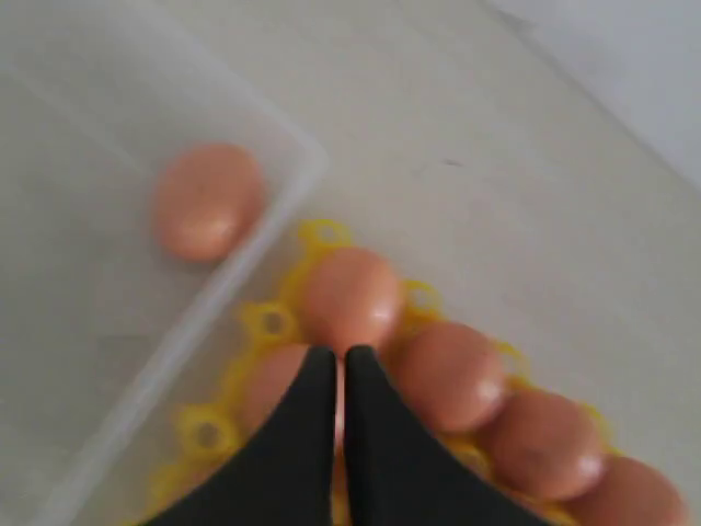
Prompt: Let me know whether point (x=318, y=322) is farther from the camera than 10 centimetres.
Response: Yes

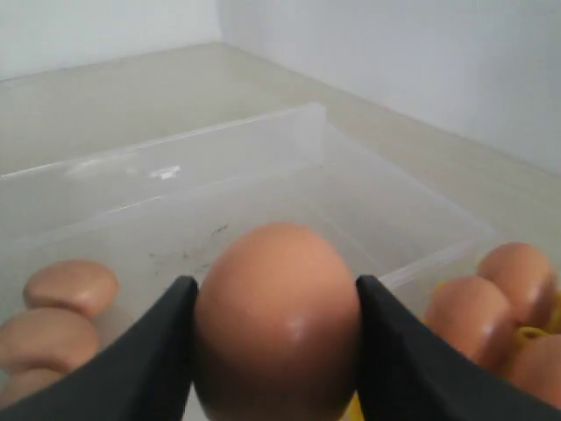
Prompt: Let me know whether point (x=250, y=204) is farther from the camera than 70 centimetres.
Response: No

